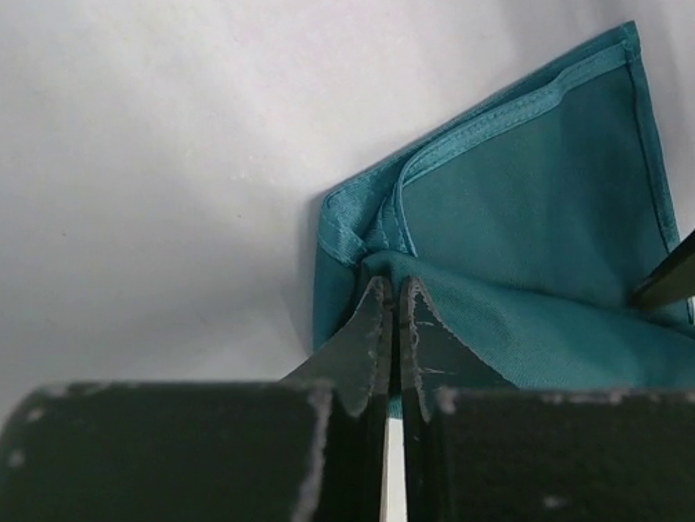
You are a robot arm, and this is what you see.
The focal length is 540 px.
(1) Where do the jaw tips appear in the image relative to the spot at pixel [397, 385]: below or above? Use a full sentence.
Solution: In the image, the jaw tips are above the spot at pixel [397, 385].
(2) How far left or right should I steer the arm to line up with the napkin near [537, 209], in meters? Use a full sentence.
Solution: To be in line with the napkin near [537, 209], the fingertips should slide 0.055 meters right.
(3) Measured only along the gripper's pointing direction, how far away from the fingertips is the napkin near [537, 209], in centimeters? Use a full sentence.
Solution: In the pointing direction, the distance still to close between the jaws and the napkin near [537, 209] is 4.7 centimeters.
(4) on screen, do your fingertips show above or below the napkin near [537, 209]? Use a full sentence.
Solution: The fingertips appear below the napkin near [537, 209] in the image.
